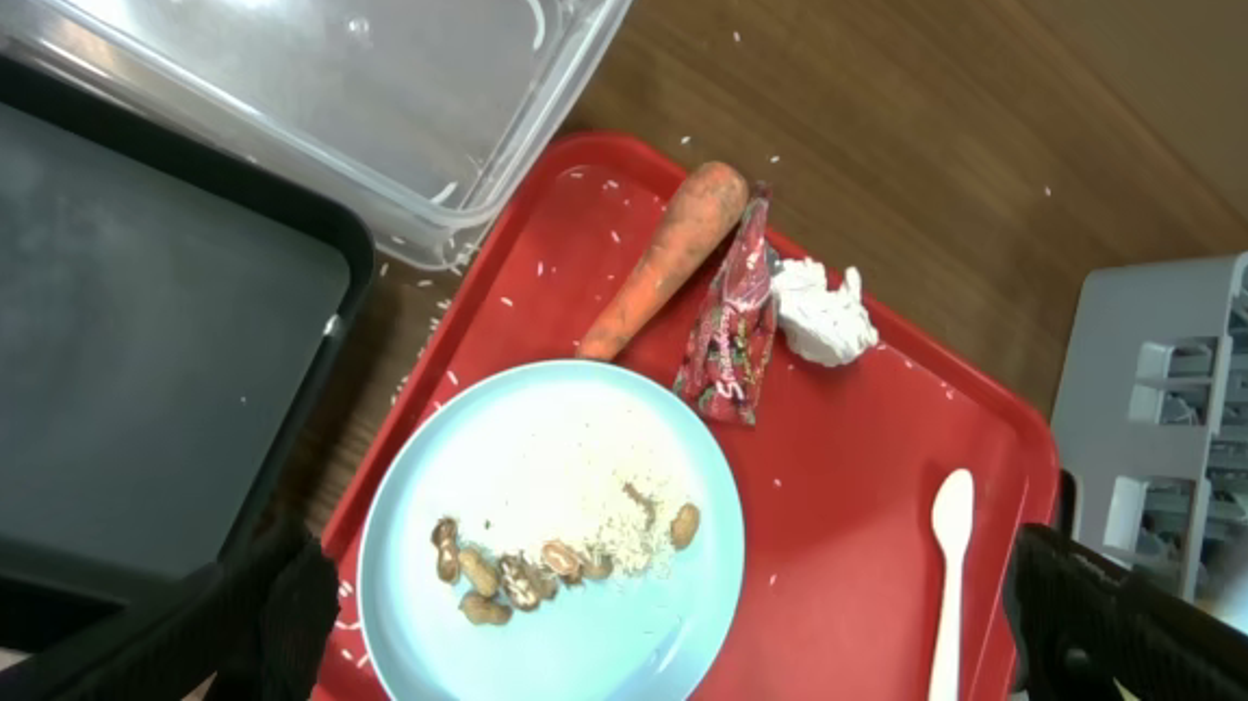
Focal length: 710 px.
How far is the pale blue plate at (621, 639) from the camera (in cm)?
34.4
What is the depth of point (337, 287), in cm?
31.9
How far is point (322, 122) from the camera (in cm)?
32.6
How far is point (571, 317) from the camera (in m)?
0.36
